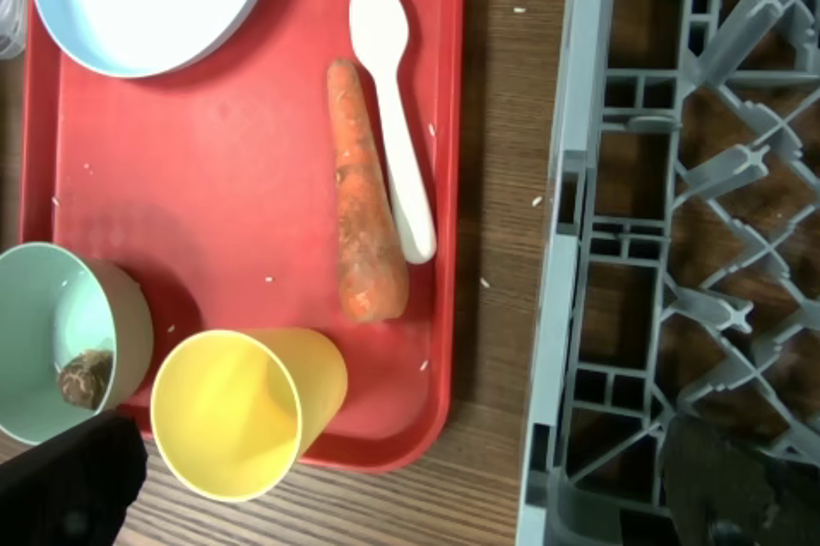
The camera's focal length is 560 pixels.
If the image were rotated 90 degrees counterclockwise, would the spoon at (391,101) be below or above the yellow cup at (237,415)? above
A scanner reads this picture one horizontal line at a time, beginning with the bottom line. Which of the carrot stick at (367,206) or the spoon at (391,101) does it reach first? the carrot stick
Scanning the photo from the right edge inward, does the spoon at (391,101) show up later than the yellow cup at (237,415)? no
